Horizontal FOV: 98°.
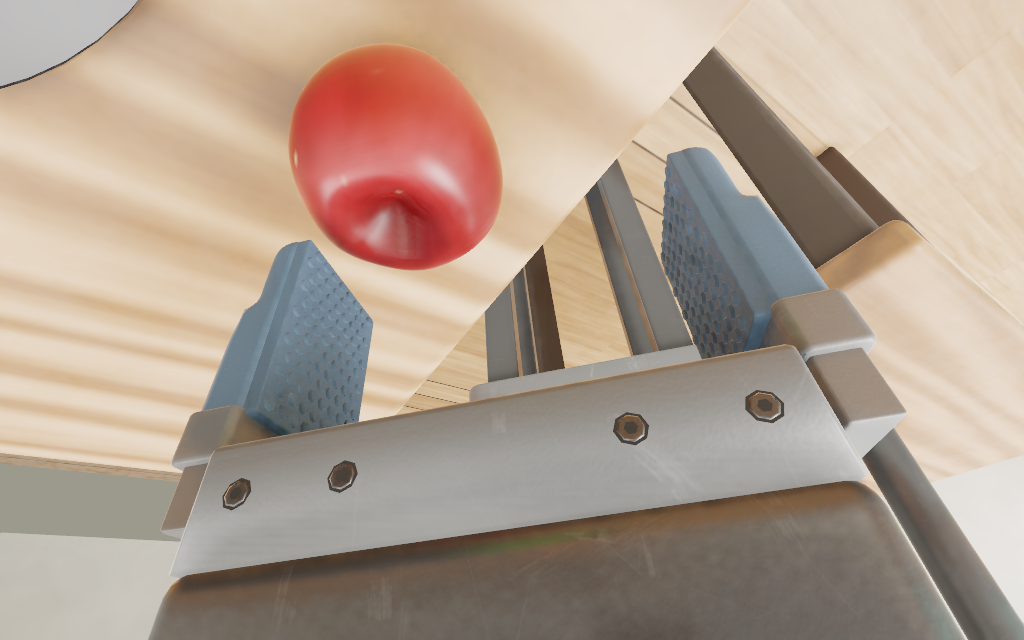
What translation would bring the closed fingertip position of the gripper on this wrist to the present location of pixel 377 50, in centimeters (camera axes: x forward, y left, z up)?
(-0.9, 3.2, 5.2)

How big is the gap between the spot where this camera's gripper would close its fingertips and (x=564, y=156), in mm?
73

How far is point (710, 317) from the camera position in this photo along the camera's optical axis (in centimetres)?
10.1

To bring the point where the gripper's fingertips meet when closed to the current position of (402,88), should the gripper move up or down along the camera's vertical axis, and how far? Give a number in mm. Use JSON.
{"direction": "up", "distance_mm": 38}

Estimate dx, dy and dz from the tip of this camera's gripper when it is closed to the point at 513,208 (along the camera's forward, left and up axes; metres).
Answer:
(0.069, -0.005, 0.029)

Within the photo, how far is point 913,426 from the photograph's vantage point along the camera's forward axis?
661 mm

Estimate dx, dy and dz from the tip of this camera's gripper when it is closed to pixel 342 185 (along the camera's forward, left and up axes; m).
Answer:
(-0.017, 0.039, 0.014)

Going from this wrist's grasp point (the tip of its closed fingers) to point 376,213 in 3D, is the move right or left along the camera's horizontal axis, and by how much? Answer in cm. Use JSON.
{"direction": "left", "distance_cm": 3.5}

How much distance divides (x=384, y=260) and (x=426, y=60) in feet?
0.188

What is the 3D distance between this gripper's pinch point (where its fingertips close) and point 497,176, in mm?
21

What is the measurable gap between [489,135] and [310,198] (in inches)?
2.07

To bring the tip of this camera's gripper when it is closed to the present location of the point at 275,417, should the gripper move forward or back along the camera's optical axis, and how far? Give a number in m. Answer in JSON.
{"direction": "back", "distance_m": 0.036}

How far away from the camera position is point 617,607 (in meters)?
0.049

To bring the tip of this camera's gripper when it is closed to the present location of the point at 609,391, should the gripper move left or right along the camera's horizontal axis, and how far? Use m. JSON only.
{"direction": "right", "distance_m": 0.019}

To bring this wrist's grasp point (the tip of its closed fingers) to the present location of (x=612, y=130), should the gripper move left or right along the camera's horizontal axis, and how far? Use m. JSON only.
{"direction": "right", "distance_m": 0.043}

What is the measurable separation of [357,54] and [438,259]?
5.8 cm

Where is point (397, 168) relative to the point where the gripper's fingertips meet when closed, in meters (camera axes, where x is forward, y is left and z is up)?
(-0.019, 0.024, 0.017)

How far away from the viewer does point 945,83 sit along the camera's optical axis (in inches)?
43.59

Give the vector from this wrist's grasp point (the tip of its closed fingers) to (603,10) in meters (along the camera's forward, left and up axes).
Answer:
(0.012, -0.033, 0.078)

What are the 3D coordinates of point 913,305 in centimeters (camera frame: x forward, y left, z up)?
(42.4, -38.1, 1.4)
